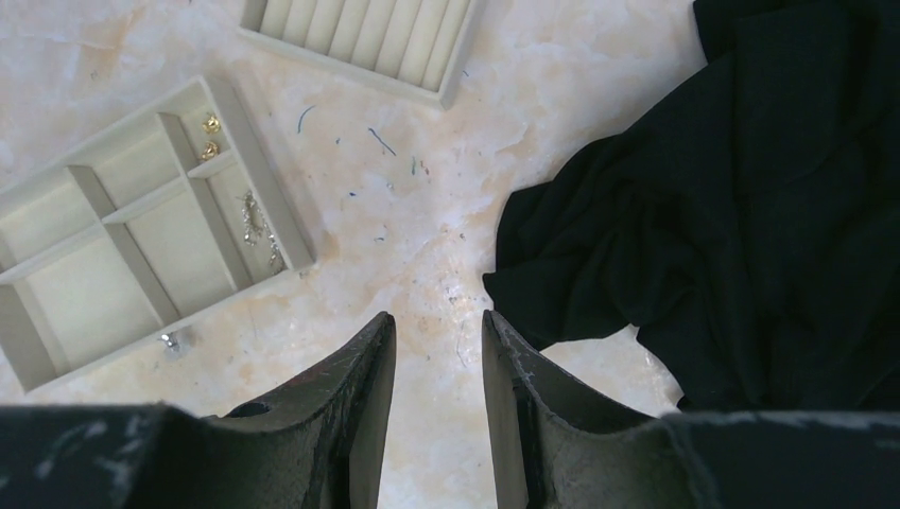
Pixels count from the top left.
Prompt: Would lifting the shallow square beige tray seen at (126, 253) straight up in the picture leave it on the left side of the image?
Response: yes

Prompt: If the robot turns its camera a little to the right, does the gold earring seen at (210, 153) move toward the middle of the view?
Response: no

